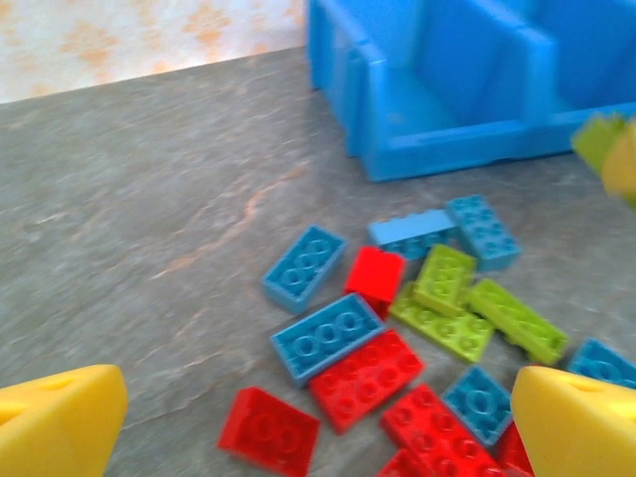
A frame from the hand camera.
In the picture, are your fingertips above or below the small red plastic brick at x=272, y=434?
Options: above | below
above

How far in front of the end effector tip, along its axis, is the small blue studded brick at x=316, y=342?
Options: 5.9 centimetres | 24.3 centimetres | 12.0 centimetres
12.0 centimetres

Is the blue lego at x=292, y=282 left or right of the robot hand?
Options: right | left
left

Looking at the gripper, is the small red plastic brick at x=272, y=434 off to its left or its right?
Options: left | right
left

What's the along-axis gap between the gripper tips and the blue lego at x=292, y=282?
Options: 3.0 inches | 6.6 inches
6.6 inches

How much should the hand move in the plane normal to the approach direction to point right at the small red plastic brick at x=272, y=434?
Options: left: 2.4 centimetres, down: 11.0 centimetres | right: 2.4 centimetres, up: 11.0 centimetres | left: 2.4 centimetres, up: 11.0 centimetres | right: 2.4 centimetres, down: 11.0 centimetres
left: 2.4 centimetres, down: 11.0 centimetres

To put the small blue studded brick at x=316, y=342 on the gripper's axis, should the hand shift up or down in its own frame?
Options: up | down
down

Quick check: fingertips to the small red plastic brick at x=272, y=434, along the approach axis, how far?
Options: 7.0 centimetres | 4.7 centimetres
7.0 centimetres

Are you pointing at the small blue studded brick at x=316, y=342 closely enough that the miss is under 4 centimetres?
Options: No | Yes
No

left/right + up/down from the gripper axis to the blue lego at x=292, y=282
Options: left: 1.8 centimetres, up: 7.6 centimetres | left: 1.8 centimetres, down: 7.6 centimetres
left: 1.8 centimetres, down: 7.6 centimetres

